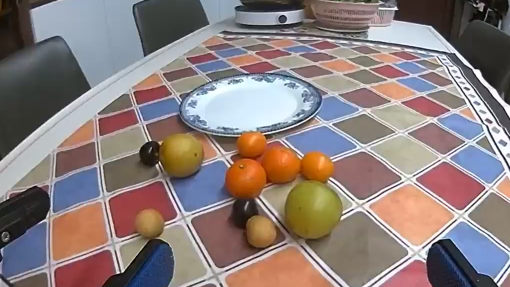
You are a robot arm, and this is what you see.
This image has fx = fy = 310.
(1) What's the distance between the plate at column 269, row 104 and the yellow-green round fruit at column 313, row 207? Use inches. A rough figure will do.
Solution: about 10 inches
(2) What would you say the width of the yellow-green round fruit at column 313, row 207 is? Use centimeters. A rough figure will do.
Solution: about 5 centimeters
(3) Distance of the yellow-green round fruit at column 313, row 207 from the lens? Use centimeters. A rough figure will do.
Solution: about 24 centimeters
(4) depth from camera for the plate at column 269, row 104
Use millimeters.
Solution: about 470 millimeters
